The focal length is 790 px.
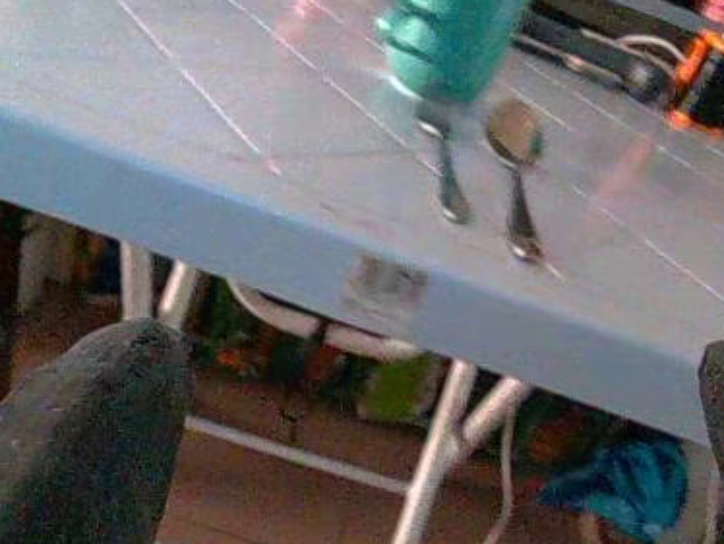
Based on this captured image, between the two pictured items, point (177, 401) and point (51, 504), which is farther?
point (177, 401)

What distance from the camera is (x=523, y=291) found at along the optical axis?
34.4 cm

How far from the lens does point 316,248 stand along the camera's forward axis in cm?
33.6

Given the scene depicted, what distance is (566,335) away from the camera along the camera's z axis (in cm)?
34.2

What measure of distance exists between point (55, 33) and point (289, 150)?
146 millimetres

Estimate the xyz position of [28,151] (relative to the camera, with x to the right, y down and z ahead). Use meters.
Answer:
(-0.140, -0.050, 0.331)

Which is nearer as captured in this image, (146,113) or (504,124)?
(146,113)

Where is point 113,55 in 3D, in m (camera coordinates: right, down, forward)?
(-0.132, -0.115, 0.422)

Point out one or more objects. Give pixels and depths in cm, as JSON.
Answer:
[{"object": "spoon", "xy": [517, 171], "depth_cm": 46.4}, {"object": "fork", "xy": [444, 171], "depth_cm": 42.9}]

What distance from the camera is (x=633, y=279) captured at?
1.299 feet

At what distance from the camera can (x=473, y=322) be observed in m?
0.343

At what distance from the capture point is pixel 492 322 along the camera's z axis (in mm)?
342

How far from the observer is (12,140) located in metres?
0.329

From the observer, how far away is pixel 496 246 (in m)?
0.373

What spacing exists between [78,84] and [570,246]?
0.254 metres

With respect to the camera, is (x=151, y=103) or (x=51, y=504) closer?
(x=51, y=504)

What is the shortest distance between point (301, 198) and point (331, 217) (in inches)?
0.70

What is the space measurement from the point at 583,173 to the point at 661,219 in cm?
5.9
